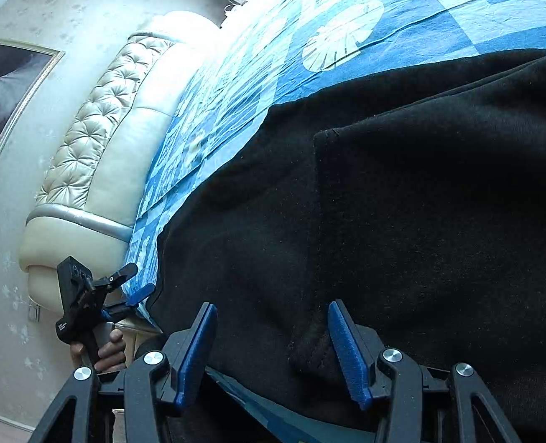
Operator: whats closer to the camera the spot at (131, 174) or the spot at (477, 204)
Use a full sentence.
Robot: Of the spot at (131, 174) and the spot at (477, 204), the lower depth value goes to the spot at (477, 204).
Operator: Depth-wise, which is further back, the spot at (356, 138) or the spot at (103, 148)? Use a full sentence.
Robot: Of the spot at (356, 138) and the spot at (103, 148), the one farther from the camera is the spot at (103, 148).
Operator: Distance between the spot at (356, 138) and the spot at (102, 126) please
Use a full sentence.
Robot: Going straight from the spot at (356, 138) to the spot at (102, 126) covers 133.9 centimeters.
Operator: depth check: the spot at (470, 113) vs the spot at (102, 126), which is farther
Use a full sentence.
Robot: For the spot at (470, 113) versus the spot at (102, 126), the deeper object is the spot at (102, 126).
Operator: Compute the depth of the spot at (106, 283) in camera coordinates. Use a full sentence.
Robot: The range from the camera to the spot at (106, 283) is 25.9 centimeters.
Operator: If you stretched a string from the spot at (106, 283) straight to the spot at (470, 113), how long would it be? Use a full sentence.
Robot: The straight-line distance between the spot at (106, 283) and the spot at (470, 113) is 36.0 centimeters.
